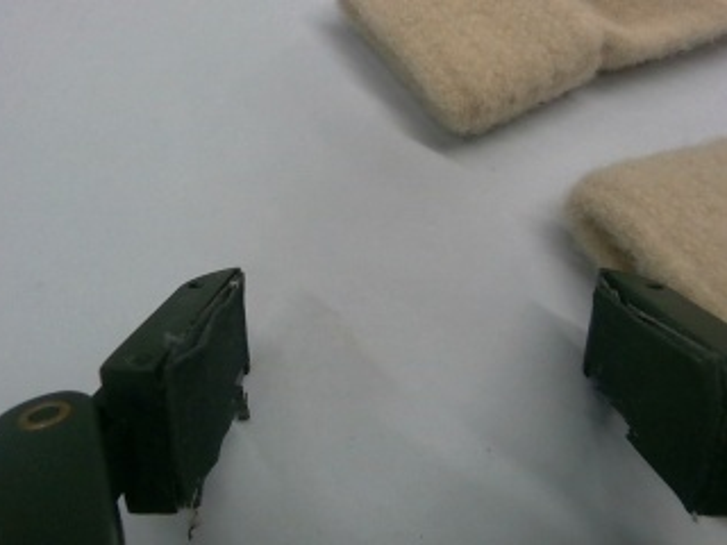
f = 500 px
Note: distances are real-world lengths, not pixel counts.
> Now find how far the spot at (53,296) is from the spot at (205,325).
2.5 inches
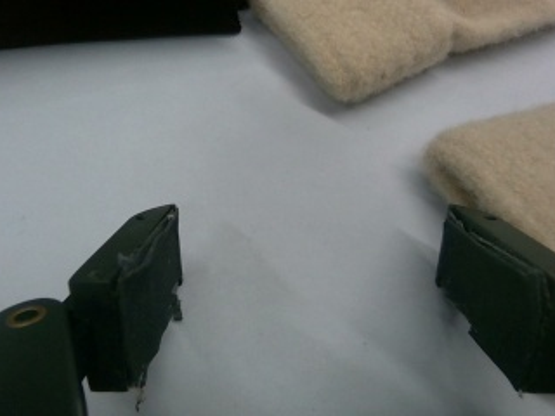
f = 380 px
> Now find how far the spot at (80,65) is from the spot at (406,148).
5.1 inches
